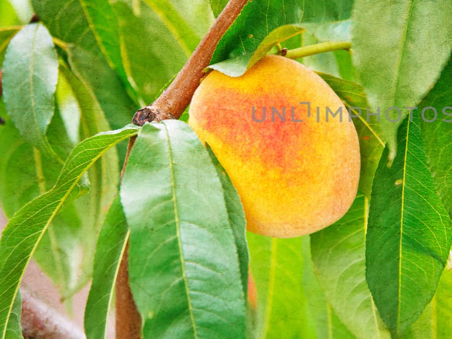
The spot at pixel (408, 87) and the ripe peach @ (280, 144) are 4.7cm apart.
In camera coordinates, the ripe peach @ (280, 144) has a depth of 30.5cm.
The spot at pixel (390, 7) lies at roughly 30.3cm from the camera.
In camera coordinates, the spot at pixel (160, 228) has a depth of 29.3cm.
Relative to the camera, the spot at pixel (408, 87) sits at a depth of 30.0cm.
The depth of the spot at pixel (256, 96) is 30.9cm.
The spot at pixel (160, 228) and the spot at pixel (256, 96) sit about 5.4cm from each other.
